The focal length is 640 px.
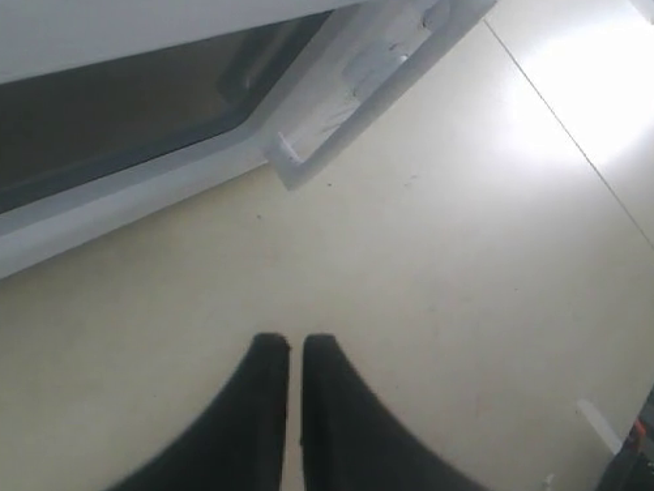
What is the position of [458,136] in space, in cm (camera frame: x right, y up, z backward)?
(13.5, 11.2, -66.3)

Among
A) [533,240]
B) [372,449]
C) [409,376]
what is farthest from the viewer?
[533,240]

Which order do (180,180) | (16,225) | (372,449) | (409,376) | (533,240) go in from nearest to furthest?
(372,449), (16,225), (180,180), (409,376), (533,240)

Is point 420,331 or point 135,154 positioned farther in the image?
point 420,331

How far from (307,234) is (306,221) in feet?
0.038

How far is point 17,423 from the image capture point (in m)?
0.336

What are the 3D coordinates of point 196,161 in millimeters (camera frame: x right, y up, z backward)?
(-82, 53, -401)

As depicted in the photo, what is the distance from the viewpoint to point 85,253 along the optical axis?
0.395m

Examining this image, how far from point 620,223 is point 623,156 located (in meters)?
0.128

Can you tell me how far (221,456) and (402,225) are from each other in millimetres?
491

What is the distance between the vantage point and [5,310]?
0.358 metres

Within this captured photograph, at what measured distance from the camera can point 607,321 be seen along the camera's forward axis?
652 mm

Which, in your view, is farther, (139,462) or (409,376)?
(409,376)

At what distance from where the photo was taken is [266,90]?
0.397 metres

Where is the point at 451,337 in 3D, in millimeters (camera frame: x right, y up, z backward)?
(101, -75, -527)

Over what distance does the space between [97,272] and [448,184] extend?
1.144ft

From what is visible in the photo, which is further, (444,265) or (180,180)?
(444,265)

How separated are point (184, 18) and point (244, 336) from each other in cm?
24.9

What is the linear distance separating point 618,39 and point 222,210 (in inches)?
31.68

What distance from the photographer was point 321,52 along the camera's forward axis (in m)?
0.366

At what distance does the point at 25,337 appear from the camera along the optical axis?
0.357 meters

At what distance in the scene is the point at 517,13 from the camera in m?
0.861

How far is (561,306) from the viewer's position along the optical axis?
624mm
